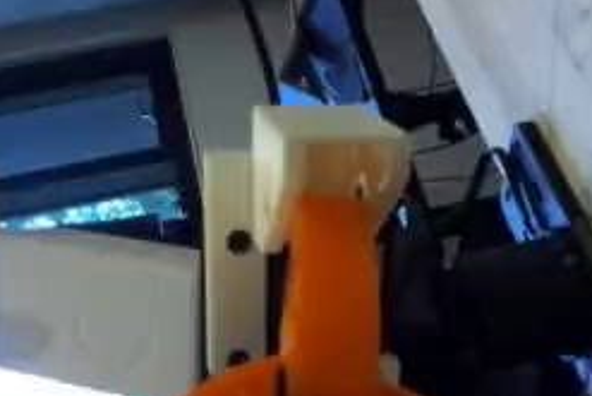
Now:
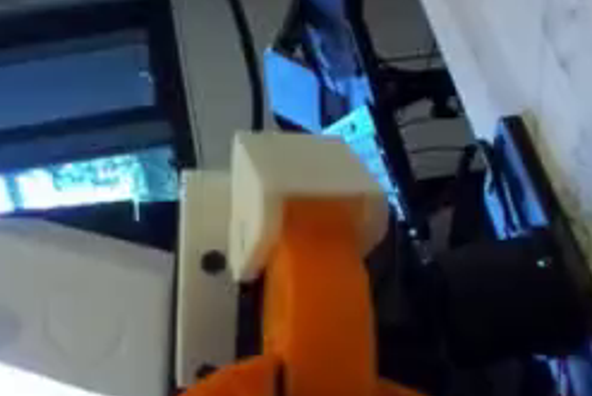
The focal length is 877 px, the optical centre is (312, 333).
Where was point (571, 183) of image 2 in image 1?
[590, 182]
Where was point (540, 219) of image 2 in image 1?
[560, 220]
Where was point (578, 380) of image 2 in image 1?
out of view
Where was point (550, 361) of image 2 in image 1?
[576, 361]
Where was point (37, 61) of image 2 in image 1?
[41, 107]
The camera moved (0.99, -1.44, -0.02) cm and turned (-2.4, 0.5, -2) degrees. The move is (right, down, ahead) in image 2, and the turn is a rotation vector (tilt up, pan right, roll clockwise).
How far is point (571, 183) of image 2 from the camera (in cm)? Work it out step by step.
In image 1: (590, 182)
Lens distortion: small
With the camera's turn undone = (590, 182) rotated by (2.4, -0.5, 2) degrees = (590, 154)
Parallax in y = 154 - 183 = -29 px
Pixels from centre = 154 - 333 = -179 px
Depth = (focal length * move down - pixels from centre * move ahead) / parallax = (877 * (-1.44) - (-179) * (-0.02)) / (-29) = (-1262.88 - 3.58) / (-29) = -1266.46 / (-29) = 43.7 cm
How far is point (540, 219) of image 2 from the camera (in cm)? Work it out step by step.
In image 1: (560, 220)
Lens distortion: small
With the camera's turn undone = (560, 220) rotated by (2.4, -0.5, 2) degrees = (558, 191)
Parallax in y = 191 - 219 = -28 px
Pixels from centre = 191 - 333 = -142 px
Depth = (focal length * move down - pixels from centre * move ahead) / parallax = (877 * (-1.44) - (-142) * (-0.02)) / (-28) = (-1262.88 - 2.84) / (-28) = -1265.72 / (-28) = 45.2 cm
